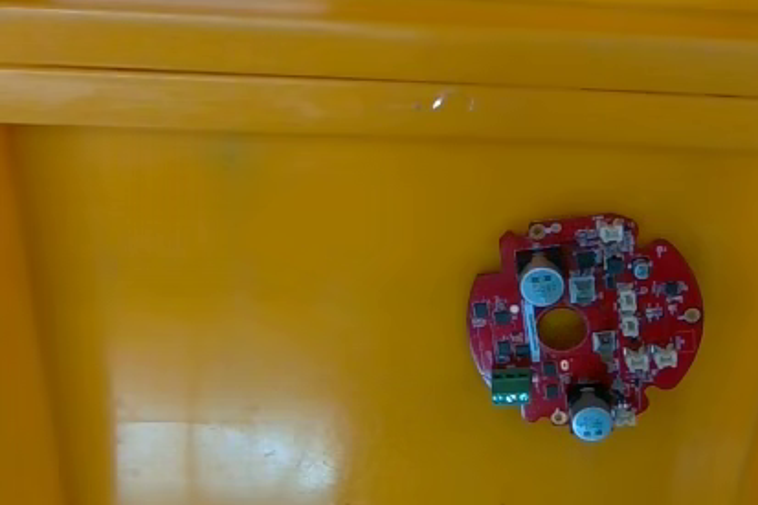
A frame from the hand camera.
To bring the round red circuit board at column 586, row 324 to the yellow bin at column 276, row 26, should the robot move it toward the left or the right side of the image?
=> left
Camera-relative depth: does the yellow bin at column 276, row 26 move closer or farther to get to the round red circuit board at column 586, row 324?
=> farther
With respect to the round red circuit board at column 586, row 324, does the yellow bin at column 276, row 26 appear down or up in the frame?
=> up
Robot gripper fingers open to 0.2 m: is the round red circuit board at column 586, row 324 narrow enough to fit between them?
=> yes
